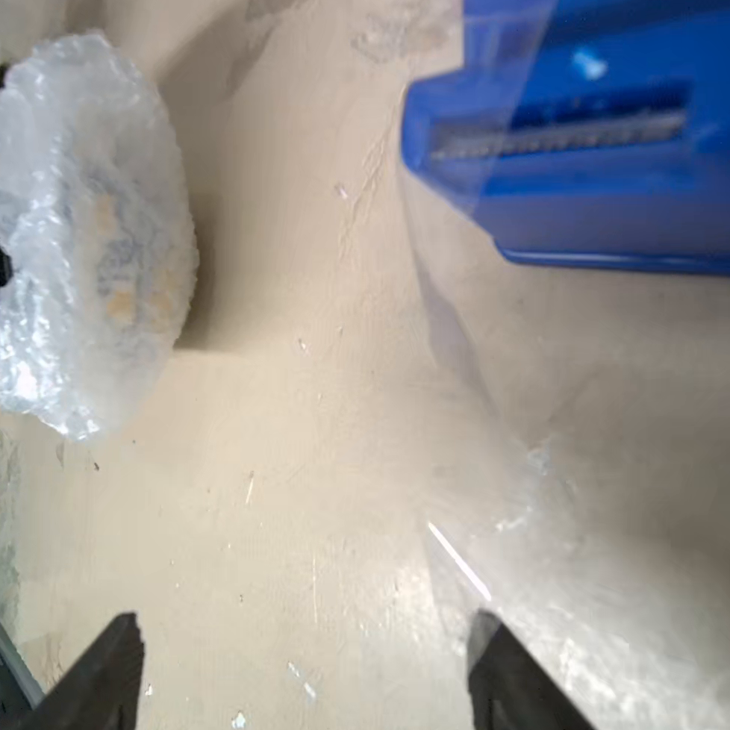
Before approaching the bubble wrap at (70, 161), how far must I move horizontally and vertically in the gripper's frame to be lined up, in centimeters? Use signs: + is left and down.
7.0, -7.0

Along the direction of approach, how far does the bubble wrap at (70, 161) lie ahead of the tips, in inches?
3.7

